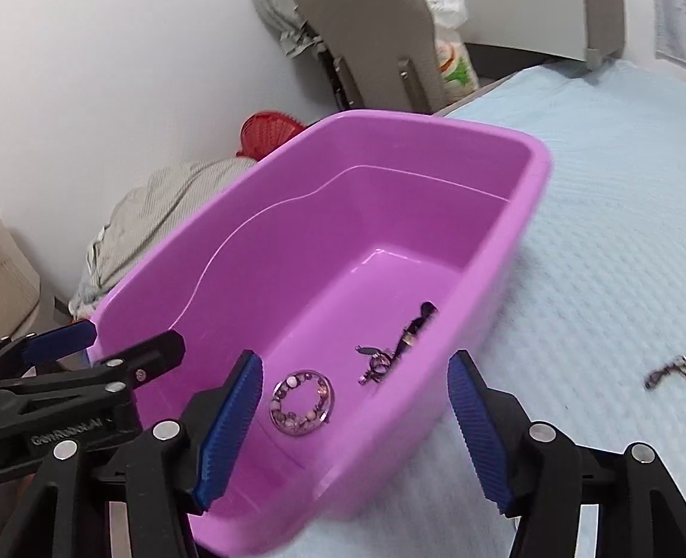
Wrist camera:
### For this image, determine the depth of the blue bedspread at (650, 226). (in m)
0.365 m

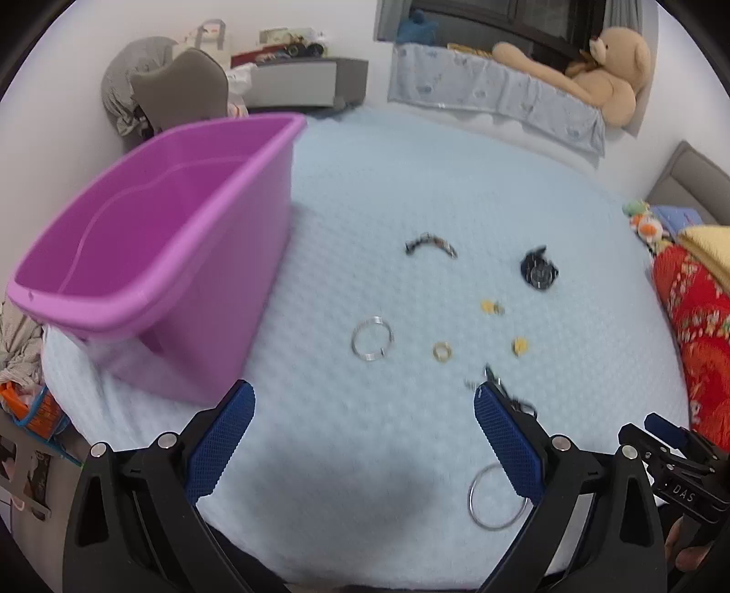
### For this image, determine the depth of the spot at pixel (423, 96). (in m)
1.025 m

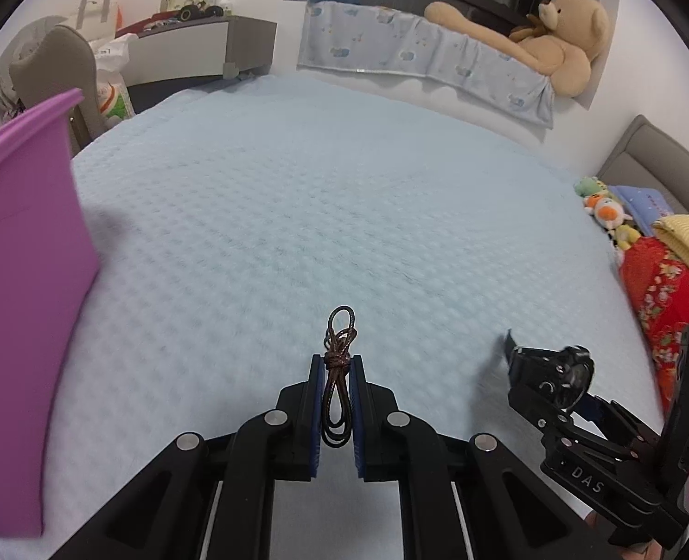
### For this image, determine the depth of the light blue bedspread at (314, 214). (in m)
0.328 m

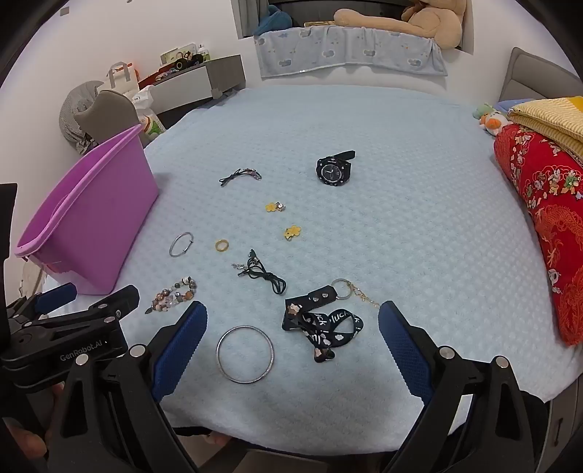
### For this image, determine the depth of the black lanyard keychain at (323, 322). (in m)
0.227 m

